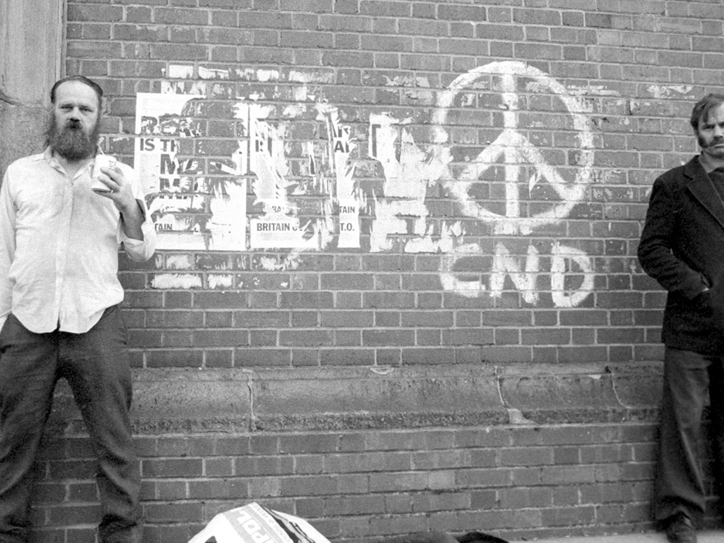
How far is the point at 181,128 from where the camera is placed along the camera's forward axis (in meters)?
4.19

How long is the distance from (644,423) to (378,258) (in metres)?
1.66

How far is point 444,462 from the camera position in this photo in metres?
4.08

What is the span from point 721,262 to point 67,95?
10.8 ft

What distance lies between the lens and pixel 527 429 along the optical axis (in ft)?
13.6

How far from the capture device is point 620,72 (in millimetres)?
4567

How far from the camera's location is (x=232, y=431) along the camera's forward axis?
12.9ft

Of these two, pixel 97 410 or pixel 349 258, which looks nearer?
pixel 97 410

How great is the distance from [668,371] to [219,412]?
7.60 feet

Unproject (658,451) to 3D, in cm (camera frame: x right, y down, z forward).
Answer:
(156, 95, 426)

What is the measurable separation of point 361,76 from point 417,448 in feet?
6.46

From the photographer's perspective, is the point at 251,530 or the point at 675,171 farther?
the point at 675,171

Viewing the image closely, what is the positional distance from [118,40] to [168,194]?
827 mm

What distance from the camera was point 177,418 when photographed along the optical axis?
12.8ft

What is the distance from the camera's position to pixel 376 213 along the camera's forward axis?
4.31 meters

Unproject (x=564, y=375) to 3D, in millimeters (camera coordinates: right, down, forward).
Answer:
(1083, 555, 4324)

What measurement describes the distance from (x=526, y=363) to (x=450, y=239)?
786 millimetres

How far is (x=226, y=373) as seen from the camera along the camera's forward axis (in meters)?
4.09

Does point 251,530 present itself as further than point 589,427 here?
No

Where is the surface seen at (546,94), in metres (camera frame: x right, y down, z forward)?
(1.02, -0.98, 4.49)

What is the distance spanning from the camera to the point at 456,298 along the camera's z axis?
435 centimetres
